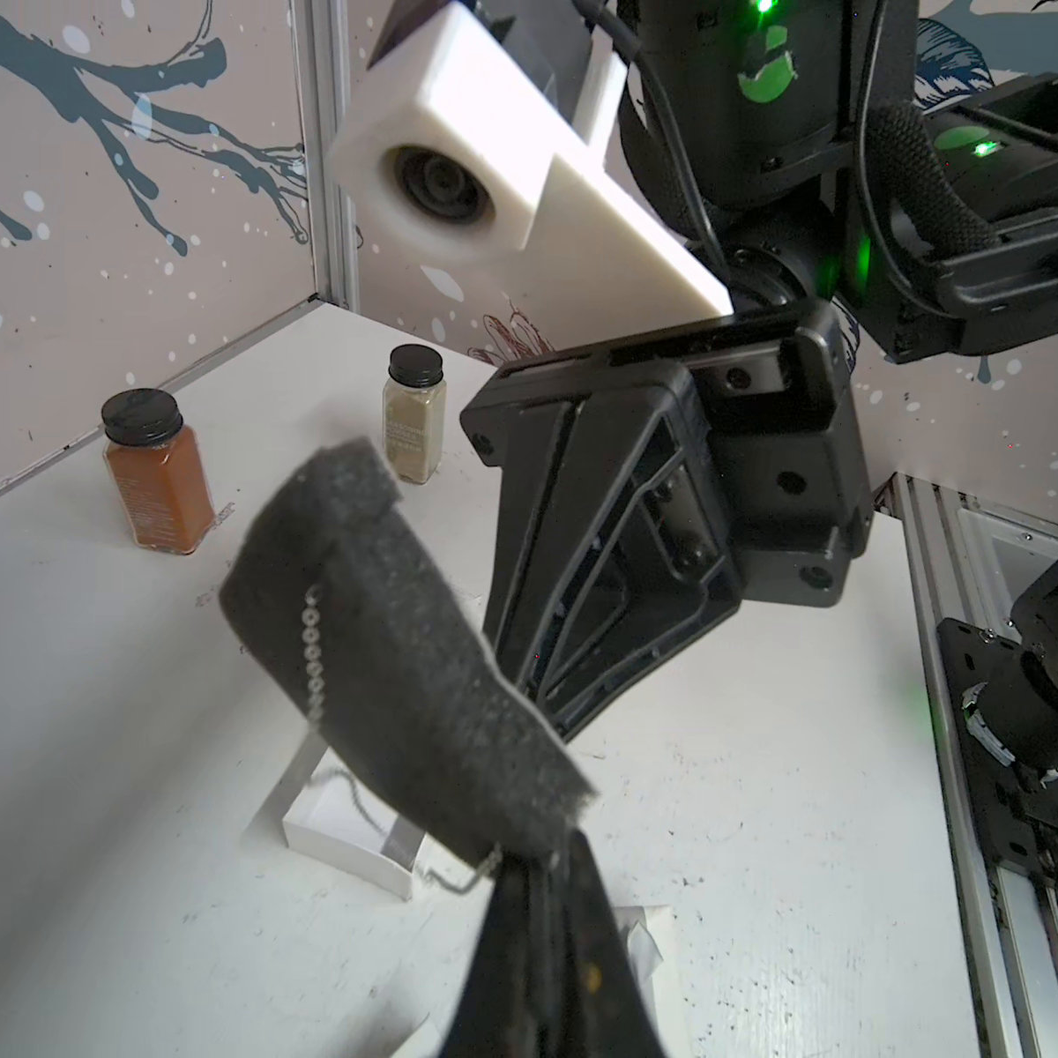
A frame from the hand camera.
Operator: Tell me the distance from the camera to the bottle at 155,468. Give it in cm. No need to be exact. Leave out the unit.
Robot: 38
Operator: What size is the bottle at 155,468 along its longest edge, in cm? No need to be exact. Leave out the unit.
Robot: 11
